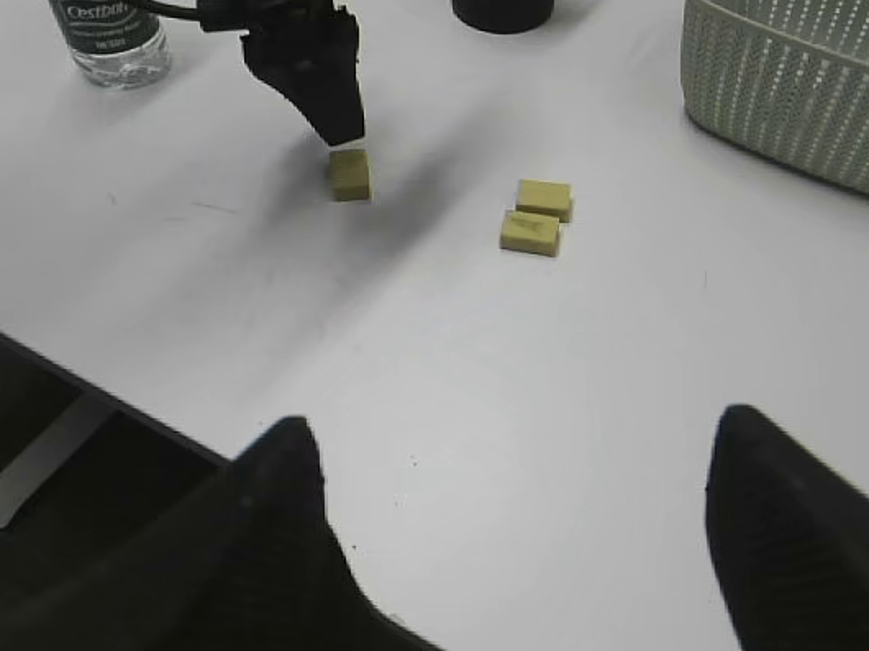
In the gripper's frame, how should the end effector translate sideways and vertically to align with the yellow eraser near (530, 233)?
1.1 centimetres right; 7.4 centimetres down
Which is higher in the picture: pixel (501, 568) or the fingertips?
The fingertips
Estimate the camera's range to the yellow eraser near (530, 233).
About 44.3 centimetres
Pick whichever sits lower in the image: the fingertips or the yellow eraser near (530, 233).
The fingertips
